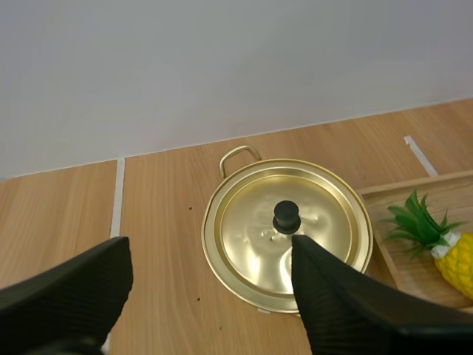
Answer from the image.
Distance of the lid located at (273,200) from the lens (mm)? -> 321 millimeters.
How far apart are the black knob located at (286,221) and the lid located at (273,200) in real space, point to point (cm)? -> 4.9 centimeters.
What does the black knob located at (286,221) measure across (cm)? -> 2.5 centimeters.
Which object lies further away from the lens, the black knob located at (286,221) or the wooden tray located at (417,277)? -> The wooden tray.
